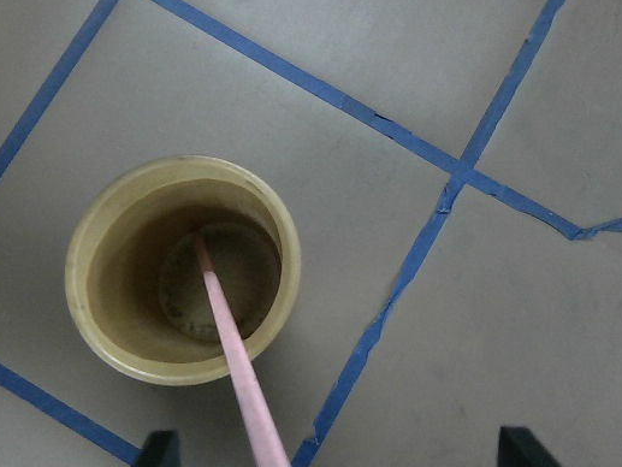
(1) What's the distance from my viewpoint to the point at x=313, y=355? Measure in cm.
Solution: Approximately 31.9 cm.
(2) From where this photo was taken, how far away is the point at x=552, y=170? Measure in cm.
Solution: I'd say 34.1 cm.
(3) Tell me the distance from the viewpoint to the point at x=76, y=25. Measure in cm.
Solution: 33.8 cm from the camera.
